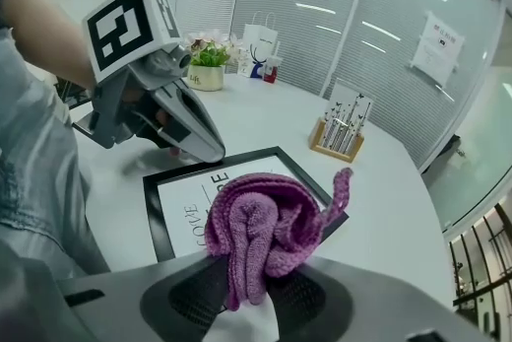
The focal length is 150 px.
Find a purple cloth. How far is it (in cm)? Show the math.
Position in the image: (264, 221)
Edge pixels: (233, 180), (307, 257)
Size in pixels = sqrt((307 - 233)^2 + (257 - 180)^2) = 107 px
Real size ≈ 6.6 cm
Depth = focal length * real size / size in pixels = 150 * 6.6 / 107 = 9.3 cm
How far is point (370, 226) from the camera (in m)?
0.177
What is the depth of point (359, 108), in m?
0.231
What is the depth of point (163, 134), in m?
0.134
